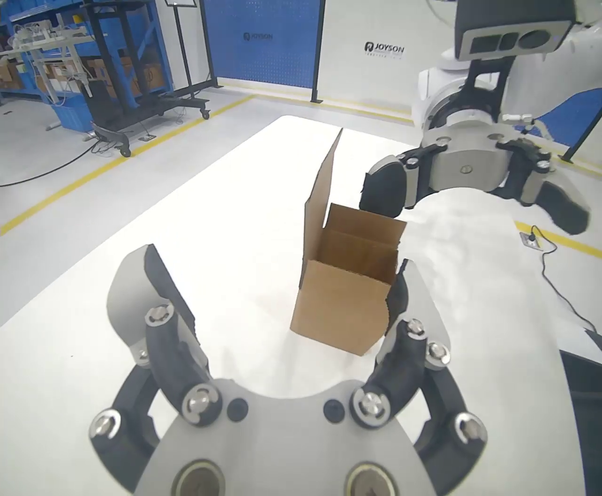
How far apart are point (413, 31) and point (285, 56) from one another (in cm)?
142.3

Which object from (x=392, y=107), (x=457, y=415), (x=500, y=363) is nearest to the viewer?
(x=457, y=415)

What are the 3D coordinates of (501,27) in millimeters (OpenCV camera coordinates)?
(131, -138, 117)

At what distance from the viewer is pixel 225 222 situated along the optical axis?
1.133ft

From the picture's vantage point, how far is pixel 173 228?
1.084 ft

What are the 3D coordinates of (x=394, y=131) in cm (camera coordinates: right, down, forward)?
(114.7, -129.5, 235.6)

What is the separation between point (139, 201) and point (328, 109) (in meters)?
2.465

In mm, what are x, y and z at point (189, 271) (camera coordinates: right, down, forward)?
(-123, 24, 282)

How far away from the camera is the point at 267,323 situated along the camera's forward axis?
243 mm

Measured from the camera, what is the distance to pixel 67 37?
1.414 m

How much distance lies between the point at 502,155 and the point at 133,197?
5.557ft

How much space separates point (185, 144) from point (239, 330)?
212.6 centimetres

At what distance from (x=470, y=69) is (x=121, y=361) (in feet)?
1.364

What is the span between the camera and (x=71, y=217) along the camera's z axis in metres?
1.237

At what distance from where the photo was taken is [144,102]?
82.34 inches

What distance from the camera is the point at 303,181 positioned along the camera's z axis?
441 millimetres

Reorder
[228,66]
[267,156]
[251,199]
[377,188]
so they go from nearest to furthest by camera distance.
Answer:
[377,188] → [251,199] → [267,156] → [228,66]

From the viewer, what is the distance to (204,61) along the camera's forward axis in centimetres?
299.2

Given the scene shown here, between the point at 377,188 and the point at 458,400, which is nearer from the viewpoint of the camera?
the point at 458,400

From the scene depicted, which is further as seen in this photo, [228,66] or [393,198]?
[228,66]

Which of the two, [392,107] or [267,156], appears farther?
[392,107]

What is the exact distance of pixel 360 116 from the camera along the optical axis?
2632 millimetres

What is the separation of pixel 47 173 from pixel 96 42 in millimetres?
1065
